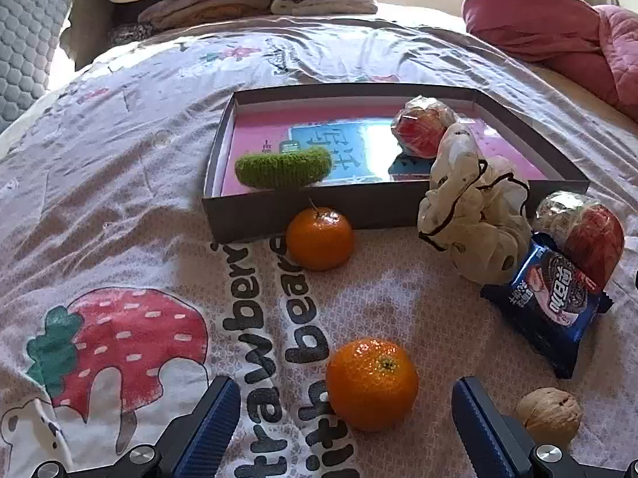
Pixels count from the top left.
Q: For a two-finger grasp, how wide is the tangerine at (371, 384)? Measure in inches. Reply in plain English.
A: The tangerine at (371, 384) has a width of 1.5 in.
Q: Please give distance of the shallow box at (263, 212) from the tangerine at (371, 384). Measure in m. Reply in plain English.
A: A string stretched from the shallow box at (263, 212) to the tangerine at (371, 384) would measure 0.127 m.
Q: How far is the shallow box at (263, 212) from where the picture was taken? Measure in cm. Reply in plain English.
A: The z-distance from the camera to the shallow box at (263, 212) is 21.2 cm.
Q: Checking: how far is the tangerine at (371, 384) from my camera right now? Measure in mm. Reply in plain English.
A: The camera is separated from the tangerine at (371, 384) by 139 mm.
